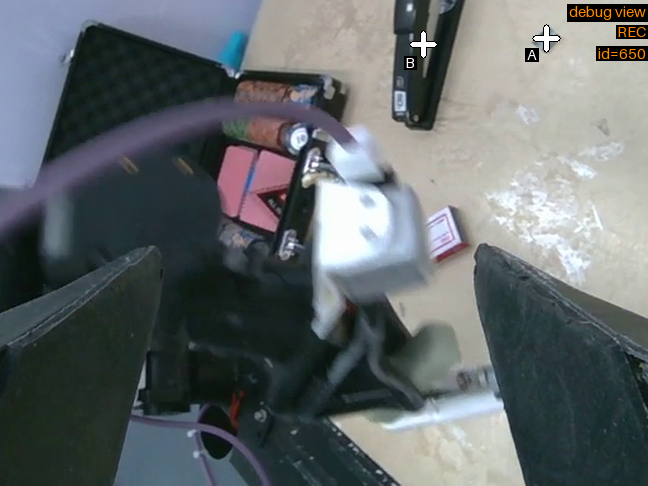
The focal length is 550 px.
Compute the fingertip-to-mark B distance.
Approx. 42.1 centimetres.
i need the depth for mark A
Approx. 46.5 centimetres.
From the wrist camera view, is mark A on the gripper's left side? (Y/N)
N.
